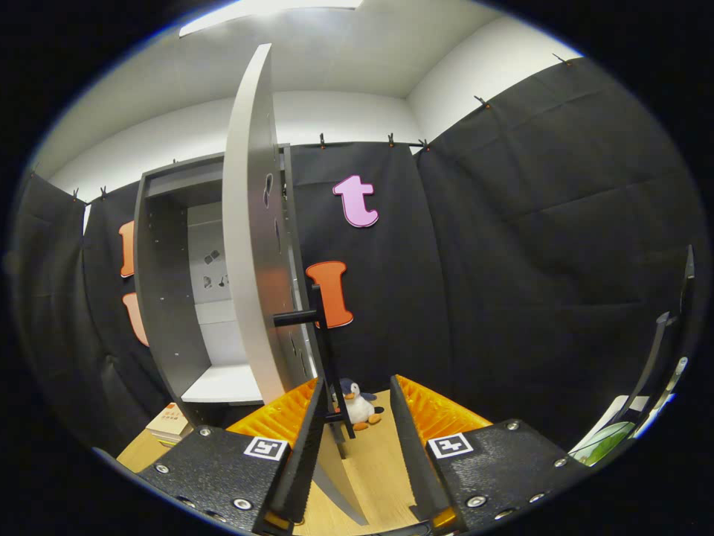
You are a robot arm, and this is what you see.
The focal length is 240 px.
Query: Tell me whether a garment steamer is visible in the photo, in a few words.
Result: No, there isn't one.
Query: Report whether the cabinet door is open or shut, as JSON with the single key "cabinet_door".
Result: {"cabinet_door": "open"}
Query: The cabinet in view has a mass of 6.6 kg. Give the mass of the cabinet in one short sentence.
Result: The cabinet has a mass of 6.6 kg.
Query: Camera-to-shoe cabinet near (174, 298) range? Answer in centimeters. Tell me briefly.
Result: Approximately 53.7 centimetres.
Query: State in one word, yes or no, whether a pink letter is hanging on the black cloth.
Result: Yes
